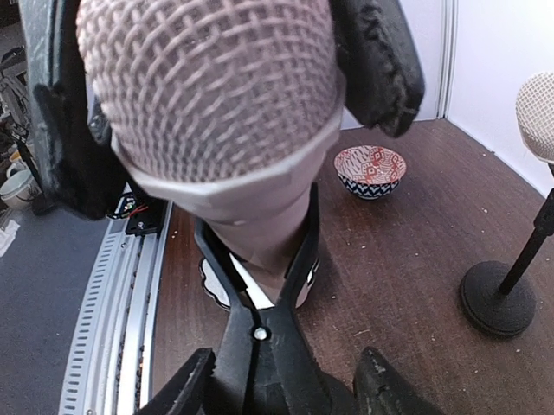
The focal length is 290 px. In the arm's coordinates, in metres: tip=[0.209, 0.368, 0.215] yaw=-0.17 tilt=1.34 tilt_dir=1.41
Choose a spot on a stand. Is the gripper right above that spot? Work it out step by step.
Stand: at (497, 298)
Going straight down, the gripper lands at: (286, 362)
Offset right in the image ≈ 0.241 m
Offset up in the image ≈ 0.110 m
Image right, in the arm's axes = (cos(yaw), sin(yaw)) = (cos(-0.17), sin(-0.17)) = (0.986, -0.169)
Image up, in the arm's axes = (-sin(yaw), cos(yaw)) = (0.169, 0.986)
Move = offset right × image right + offset up × image up = 0.241 × (0.986, -0.169) + 0.110 × (0.169, 0.986) = (0.256, 0.068) m
New position = tip + move = (0.209, 0.368) + (0.256, 0.068) = (0.465, 0.436) m
Distance to move = √(0.256² + 0.068²) = 0.265 m
Lined up (within 0.02 m)? 0.265 ≥ 0.02, so no
